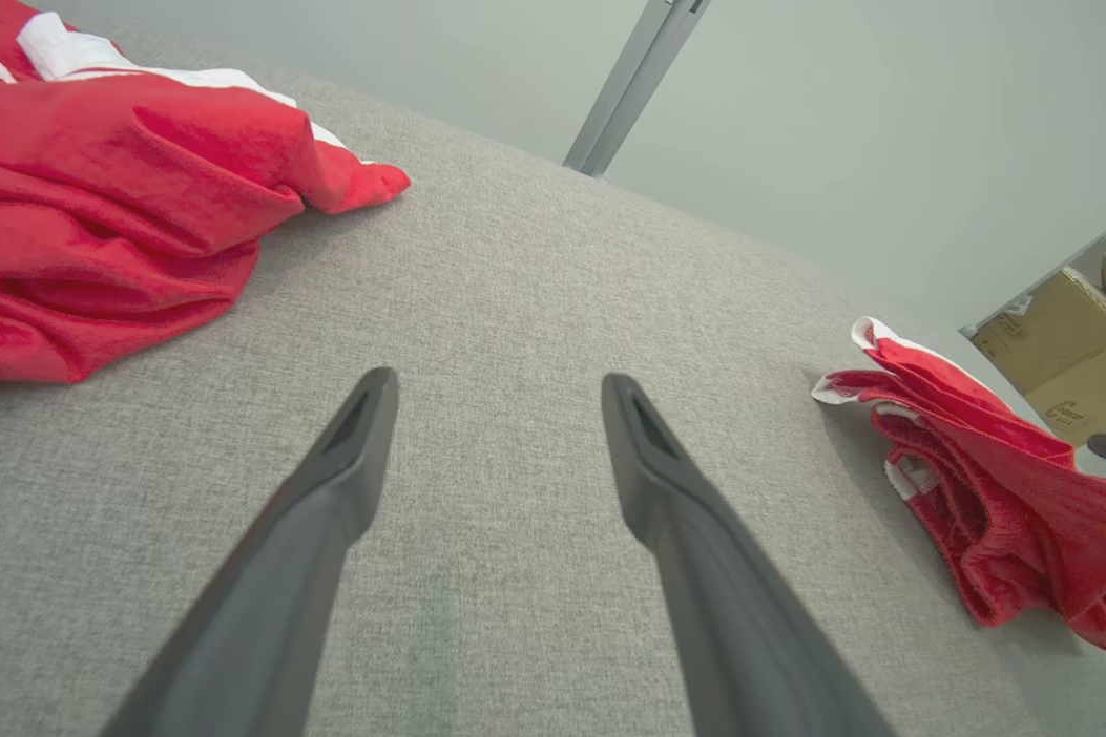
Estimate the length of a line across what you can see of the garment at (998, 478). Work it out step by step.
Physical size ≈ 7.7 cm
Endpoints: (945, 559), (1033, 426)
Apparent size = √((1033 − 945)² + (559 − 426)²) = 159 px
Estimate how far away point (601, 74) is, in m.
0.606
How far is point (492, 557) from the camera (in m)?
0.160
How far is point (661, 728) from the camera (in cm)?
15.1
